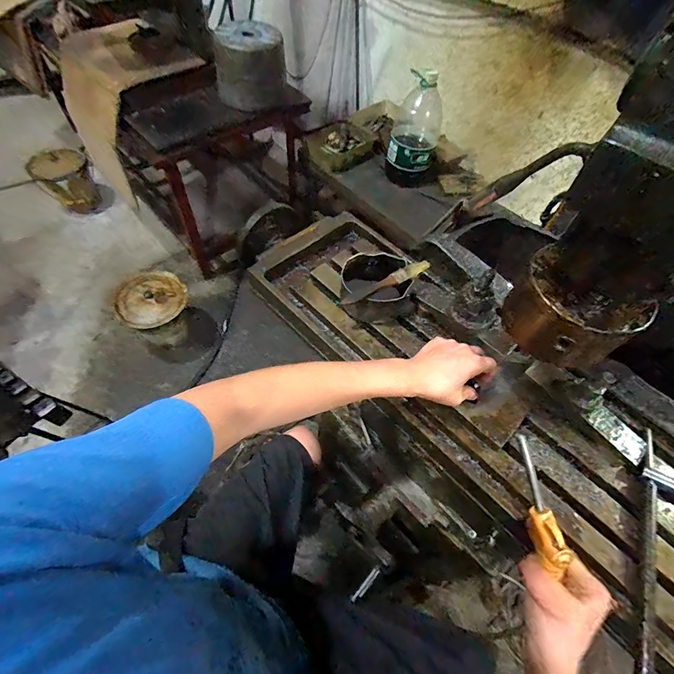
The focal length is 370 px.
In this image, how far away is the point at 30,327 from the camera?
1491 millimetres

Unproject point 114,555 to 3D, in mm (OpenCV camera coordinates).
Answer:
(-144, 141, 235)

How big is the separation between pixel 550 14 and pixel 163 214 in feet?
5.84

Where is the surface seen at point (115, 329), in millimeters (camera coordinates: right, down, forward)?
(-894, -28, 1478)

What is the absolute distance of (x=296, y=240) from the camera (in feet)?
2.22

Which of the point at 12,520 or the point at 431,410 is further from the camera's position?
the point at 431,410

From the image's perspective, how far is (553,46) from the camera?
125.9 centimetres

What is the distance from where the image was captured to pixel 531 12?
1.24 metres

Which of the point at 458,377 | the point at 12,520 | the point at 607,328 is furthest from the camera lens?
the point at 458,377

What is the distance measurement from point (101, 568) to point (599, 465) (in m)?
0.56

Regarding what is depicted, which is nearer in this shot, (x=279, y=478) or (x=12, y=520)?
(x=12, y=520)

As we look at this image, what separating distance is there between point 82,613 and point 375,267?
519mm

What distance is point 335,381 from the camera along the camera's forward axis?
39.3cm

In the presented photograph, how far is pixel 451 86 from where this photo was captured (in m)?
1.58

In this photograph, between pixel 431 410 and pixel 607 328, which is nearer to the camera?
pixel 607 328

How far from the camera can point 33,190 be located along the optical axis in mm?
1848

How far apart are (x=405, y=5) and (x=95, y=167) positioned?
1759 mm

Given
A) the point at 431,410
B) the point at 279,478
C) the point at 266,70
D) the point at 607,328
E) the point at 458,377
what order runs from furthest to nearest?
the point at 266,70, the point at 279,478, the point at 431,410, the point at 458,377, the point at 607,328

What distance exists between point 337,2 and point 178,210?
1185mm

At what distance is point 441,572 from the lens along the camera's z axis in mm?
790

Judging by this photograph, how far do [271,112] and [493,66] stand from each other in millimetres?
870

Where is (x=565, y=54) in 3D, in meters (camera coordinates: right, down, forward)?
(0.764, -0.944, 1.252)

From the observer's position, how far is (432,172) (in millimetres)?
1462
